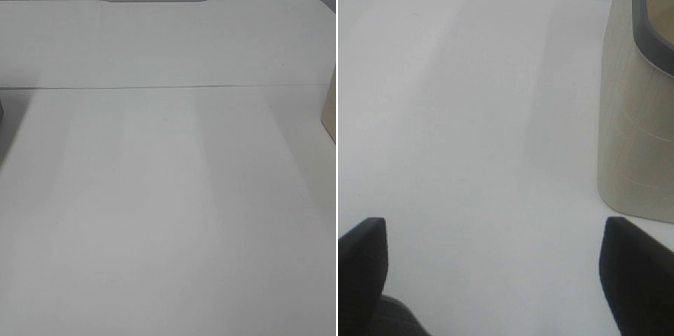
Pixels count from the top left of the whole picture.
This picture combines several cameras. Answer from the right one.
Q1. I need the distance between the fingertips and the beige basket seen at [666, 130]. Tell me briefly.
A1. Estimated at 0.207 metres.

